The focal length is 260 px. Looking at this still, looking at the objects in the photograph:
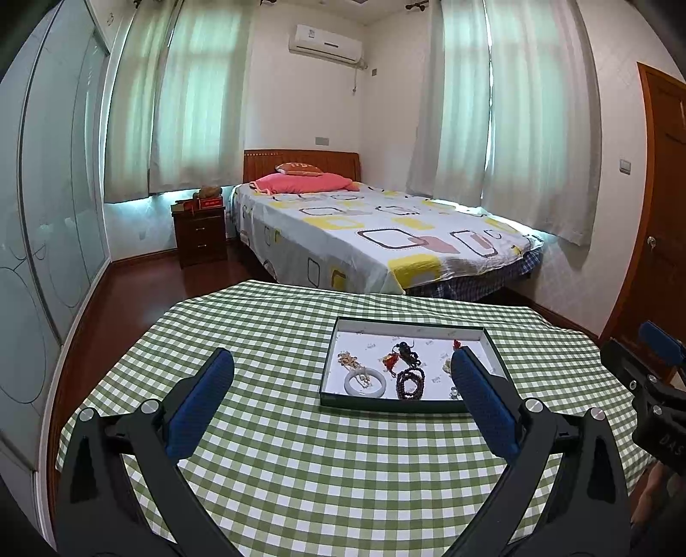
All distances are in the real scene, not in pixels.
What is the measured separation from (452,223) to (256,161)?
1896 millimetres

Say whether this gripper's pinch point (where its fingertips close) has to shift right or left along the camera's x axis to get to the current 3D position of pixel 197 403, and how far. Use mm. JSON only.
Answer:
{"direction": "left", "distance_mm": 52}

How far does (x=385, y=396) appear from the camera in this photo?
0.396m

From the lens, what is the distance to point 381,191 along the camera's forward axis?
2.486 metres

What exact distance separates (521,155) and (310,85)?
87.19 inches

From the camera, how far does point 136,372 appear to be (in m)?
0.363

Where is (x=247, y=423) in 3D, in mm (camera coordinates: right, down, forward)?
(-141, 215, 327)

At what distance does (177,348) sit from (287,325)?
24.7 centimetres

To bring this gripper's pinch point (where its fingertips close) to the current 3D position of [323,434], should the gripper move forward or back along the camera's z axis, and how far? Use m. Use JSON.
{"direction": "forward", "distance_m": 0.195}

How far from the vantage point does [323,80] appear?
7.708ft

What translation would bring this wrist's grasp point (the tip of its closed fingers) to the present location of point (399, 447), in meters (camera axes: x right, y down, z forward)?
(0.079, 0.203, 0.176)

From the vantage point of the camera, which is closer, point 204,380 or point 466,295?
point 204,380

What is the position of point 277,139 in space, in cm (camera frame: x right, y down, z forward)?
(-67.9, -141.2, 239.2)

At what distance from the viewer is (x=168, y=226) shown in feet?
6.787

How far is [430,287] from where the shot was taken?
0.841 m

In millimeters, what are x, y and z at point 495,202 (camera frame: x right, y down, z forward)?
(1118, -549, 1657)

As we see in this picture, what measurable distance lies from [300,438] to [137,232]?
253.2cm

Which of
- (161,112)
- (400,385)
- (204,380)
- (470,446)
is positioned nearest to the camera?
(204,380)

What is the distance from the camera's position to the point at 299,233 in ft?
3.787

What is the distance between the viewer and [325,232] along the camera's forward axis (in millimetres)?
990

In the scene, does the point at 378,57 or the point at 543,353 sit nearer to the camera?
the point at 543,353

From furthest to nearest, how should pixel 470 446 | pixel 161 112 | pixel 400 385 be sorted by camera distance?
pixel 161 112 → pixel 400 385 → pixel 470 446

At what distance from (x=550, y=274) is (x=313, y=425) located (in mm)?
1880

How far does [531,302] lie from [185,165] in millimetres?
3061

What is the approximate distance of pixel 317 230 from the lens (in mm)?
1029

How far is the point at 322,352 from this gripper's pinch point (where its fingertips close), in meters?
0.380

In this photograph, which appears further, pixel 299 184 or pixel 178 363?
pixel 299 184
